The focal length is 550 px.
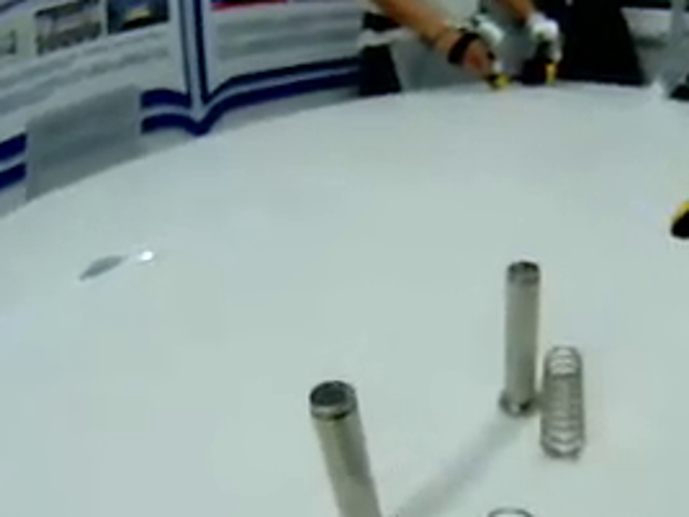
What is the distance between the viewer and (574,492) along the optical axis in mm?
151

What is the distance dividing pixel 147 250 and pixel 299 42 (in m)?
2.259

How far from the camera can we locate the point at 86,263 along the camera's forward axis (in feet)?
1.487

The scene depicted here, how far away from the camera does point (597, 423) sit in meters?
0.179

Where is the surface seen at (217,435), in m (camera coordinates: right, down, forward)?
(-0.054, 0.068, 0.209)

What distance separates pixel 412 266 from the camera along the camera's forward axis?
331 millimetres

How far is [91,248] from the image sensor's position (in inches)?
19.38

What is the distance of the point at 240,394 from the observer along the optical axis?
233mm

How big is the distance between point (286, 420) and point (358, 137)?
0.631m

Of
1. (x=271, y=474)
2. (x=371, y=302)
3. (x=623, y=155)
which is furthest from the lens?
(x=623, y=155)

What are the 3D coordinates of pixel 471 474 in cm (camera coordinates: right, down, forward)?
(4.1, 7.2, 16.7)

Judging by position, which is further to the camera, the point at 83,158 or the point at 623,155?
the point at 83,158

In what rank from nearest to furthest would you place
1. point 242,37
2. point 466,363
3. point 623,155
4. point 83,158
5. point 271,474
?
point 271,474 → point 466,363 → point 623,155 → point 83,158 → point 242,37

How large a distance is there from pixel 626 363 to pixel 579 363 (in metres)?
0.029

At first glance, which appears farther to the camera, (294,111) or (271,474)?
(294,111)

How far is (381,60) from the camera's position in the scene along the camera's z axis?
1.458 meters

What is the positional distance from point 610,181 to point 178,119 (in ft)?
6.742

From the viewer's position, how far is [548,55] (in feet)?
4.803

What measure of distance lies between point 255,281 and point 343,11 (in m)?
2.538

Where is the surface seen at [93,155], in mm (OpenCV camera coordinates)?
(-821, -356, 1618)

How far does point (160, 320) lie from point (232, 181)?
1.112ft

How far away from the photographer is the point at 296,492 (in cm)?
17.3

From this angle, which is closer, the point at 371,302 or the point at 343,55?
the point at 371,302
